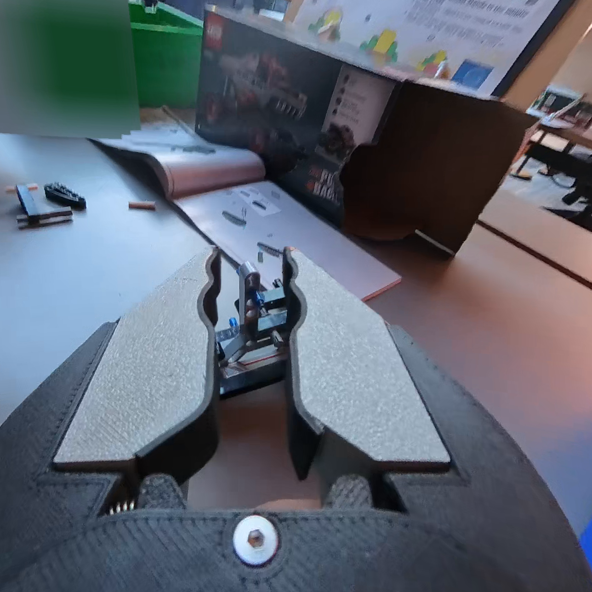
### Which one is closer to the lens, point x=561, y=123 or point x=117, y=217, in this image?
1) point x=117, y=217 2) point x=561, y=123
1

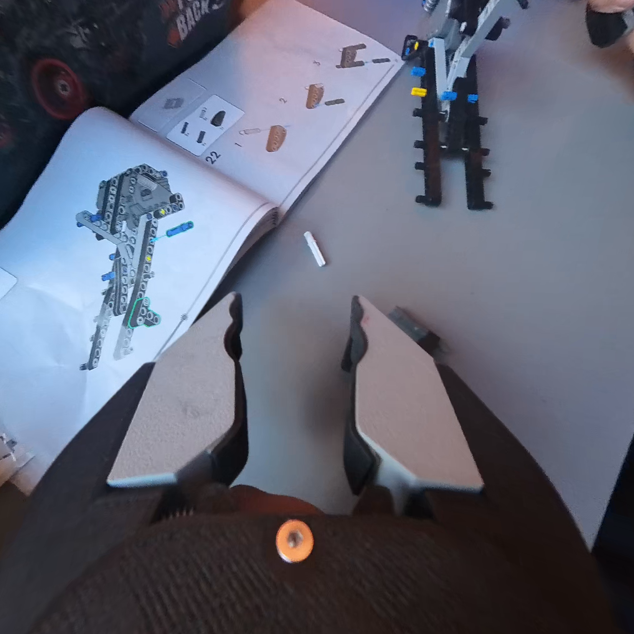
### Which one is closer to the lens, point x=547, y=451 or point x=626, y=85, in this image?
1) point x=547, y=451 2) point x=626, y=85
1

